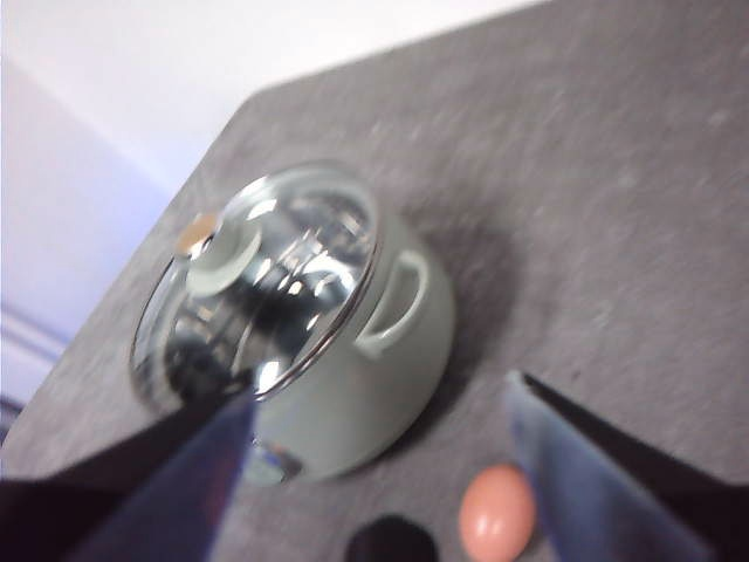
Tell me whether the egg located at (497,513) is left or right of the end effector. Right
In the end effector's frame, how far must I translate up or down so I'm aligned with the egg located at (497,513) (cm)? Down by 17.5 centimeters
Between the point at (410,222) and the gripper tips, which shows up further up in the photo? The point at (410,222)
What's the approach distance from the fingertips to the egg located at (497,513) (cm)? 13.1 centimeters
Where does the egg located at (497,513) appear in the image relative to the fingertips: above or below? Below
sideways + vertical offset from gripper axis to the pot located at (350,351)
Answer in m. Left by 0.020 meters, then down by 0.089 meters
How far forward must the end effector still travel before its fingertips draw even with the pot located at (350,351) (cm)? 17.6 centimeters
